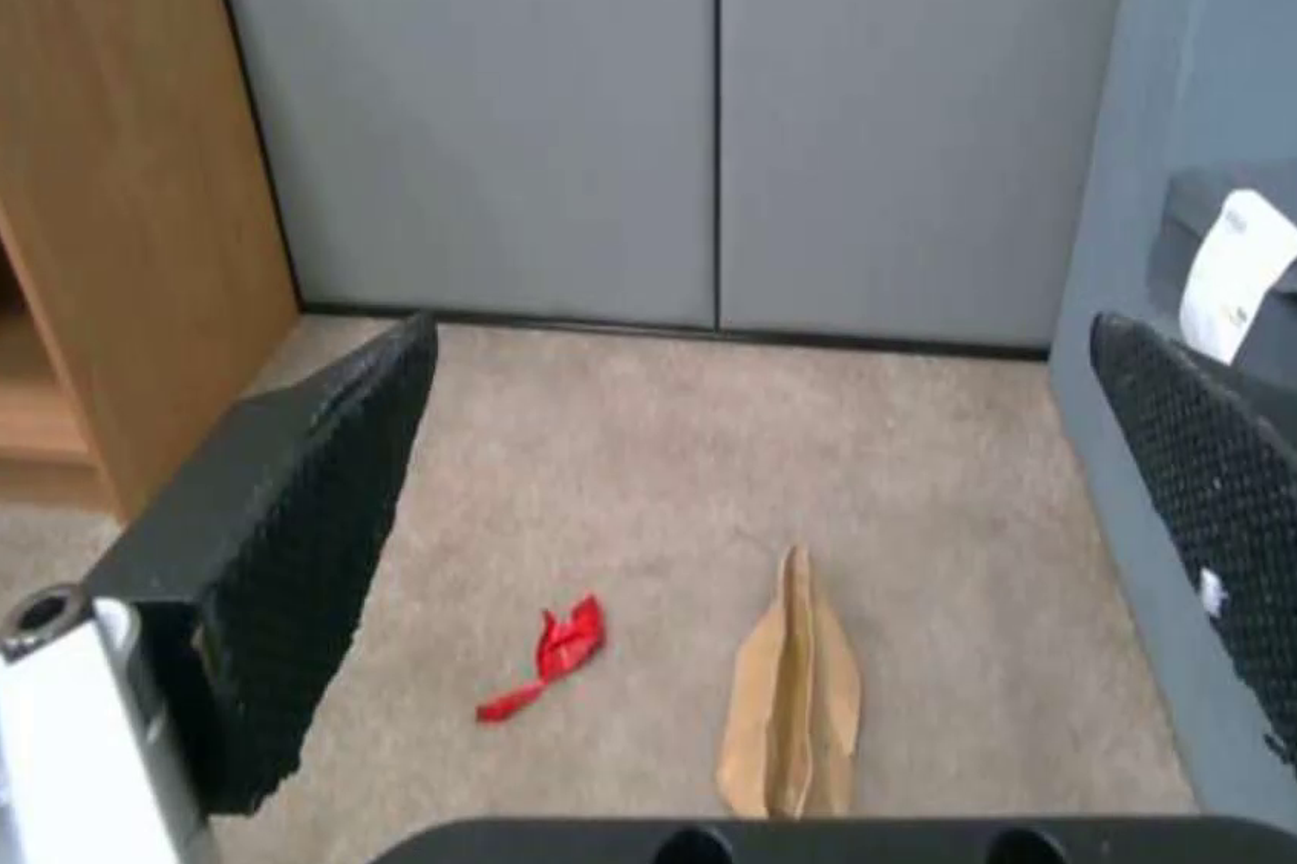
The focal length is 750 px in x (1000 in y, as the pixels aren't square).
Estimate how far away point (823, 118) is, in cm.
78.5
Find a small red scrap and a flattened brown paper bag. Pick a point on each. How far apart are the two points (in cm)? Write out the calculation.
Small red scrap: pixel (550, 656), depth ~ 59.0 cm
Flattened brown paper bag: pixel (793, 700), depth ~ 54.6 cm
Offset across the image ~ 18.8 cm
Depth offset = 59.0 - 54.6 = 4.4 cm
Total distance = sqrt(offset across the image**2 + depth offset**2) = sqrt(18.8**2 + 4.4**2) = 19.3 cm
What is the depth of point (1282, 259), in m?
0.443
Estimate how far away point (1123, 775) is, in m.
0.530
